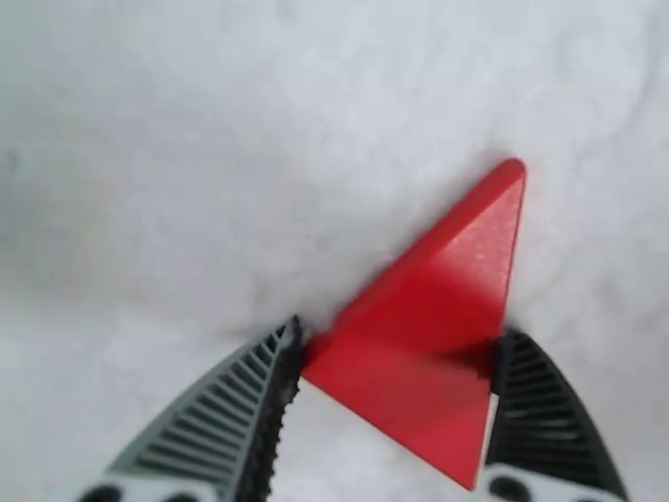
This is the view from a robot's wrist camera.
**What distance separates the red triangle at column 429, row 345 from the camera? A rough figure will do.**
I'd estimate 11 cm.

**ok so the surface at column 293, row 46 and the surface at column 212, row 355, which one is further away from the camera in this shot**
I'd go with the surface at column 212, row 355.

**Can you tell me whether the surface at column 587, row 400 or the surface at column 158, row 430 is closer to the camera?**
The surface at column 158, row 430 sits closer.

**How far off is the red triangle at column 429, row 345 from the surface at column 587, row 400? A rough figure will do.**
I get 5 cm.

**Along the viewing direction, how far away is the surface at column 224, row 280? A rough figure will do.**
It's 11 cm away.

